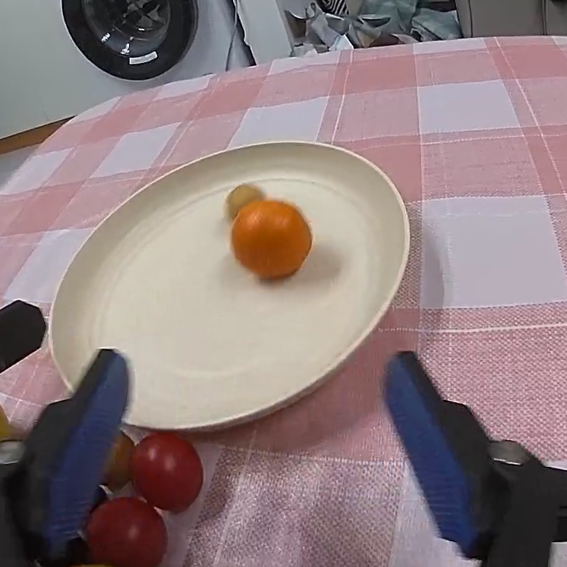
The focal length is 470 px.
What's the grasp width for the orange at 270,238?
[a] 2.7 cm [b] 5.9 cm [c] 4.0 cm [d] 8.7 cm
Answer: c
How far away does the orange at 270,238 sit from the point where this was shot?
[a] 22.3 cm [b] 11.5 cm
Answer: a
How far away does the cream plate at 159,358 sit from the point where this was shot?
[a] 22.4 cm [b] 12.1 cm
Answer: a
